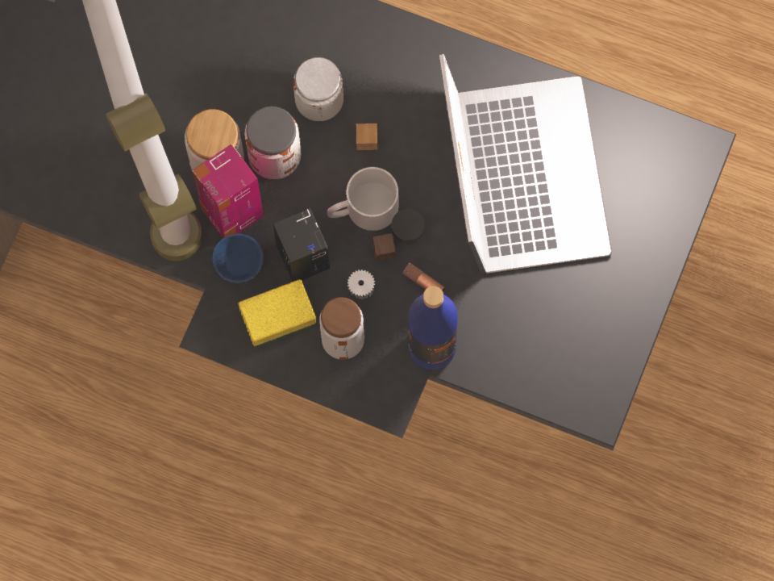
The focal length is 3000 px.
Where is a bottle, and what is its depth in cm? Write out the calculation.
Location: (432, 329)
Edge pixels: (409, 328), (456, 328)
Apparent size = 456 - 409 = 47 px
True size ≈ 7.3 cm
Depth = focal length * true size / apparent size = 3000 * 7.3 / 47 = 466.0 cm
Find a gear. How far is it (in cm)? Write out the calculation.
Location: (363, 289)
Edge pixels: (361, 269), (361, 299)
Apparent size = 299 - 269 = 30 px
True size ≈ 4.9 cm
Depth = focal length * true size / apparent size = 3000 * 4.9 / 30 = 490.0 cm
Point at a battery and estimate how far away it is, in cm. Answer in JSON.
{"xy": [421, 277], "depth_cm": 481.2}
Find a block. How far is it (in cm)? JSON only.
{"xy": [384, 247], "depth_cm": 481.4}
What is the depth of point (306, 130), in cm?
490.7
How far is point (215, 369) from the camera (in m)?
5.67
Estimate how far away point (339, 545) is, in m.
5.58
